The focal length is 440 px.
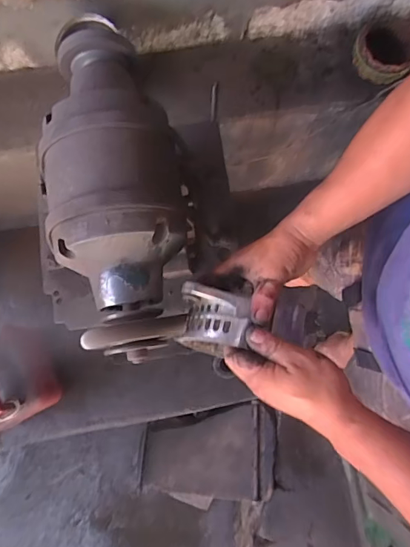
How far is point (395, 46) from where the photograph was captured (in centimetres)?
105.6

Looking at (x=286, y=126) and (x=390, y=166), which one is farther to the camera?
(x=286, y=126)

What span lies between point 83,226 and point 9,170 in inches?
30.07

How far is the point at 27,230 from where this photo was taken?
4.958 ft

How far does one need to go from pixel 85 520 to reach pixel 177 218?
2097 mm

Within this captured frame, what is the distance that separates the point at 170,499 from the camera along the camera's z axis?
2.19 metres

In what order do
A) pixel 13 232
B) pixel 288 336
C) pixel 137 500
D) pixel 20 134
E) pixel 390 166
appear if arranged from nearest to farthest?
pixel 390 166 → pixel 288 336 → pixel 20 134 → pixel 13 232 → pixel 137 500

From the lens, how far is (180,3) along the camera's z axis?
900 millimetres

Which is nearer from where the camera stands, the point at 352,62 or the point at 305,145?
the point at 352,62

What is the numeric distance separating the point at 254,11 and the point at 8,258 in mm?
1071

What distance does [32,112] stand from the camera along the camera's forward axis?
997 millimetres

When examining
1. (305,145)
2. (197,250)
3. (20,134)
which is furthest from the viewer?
(305,145)

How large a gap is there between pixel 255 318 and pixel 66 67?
15.82 inches

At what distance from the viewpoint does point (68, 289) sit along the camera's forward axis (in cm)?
68.3

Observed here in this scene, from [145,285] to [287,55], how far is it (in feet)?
2.73

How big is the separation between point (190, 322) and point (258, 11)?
2.605 ft

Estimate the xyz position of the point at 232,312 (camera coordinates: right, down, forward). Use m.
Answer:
(0.031, 0.043, 0.504)

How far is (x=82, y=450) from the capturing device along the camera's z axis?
2251mm

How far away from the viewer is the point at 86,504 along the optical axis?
2.11 m

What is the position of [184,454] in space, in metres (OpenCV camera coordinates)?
(-0.083, 0.721, 1.825)

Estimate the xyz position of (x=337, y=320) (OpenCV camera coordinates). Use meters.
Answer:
(0.449, 0.155, 1.522)

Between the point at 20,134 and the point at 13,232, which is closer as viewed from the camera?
the point at 20,134

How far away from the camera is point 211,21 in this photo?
0.97 metres
